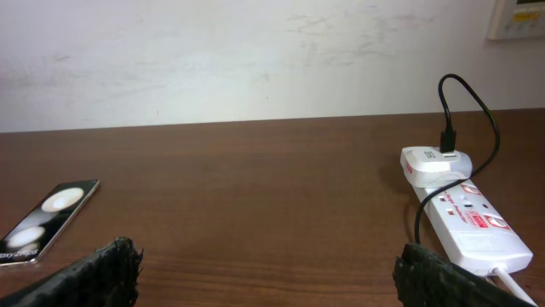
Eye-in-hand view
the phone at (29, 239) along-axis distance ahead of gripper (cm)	20
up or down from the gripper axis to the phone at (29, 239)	down
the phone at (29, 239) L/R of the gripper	left
